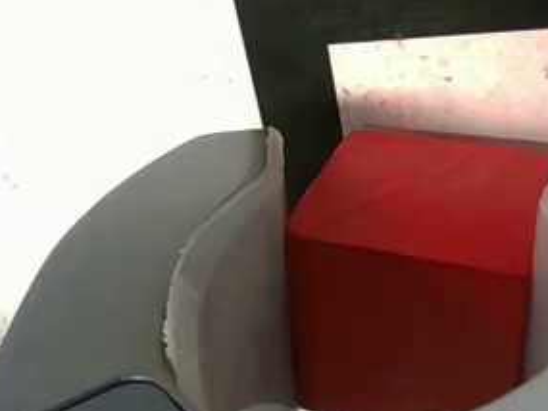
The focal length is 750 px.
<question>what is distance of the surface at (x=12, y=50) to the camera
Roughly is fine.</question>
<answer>It's roughly 0.18 m from the lens.</answer>
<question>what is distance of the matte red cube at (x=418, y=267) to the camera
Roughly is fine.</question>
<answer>It's roughly 0.11 m from the lens.</answer>
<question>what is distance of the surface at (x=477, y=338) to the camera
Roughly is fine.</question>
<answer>It's roughly 0.11 m from the lens.</answer>
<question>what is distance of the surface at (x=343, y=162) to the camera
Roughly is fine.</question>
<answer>It's roughly 0.14 m from the lens.</answer>
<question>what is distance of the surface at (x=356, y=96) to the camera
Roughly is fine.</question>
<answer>It's roughly 0.16 m from the lens.</answer>
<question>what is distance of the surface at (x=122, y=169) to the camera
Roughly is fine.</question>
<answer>It's roughly 0.19 m from the lens.</answer>
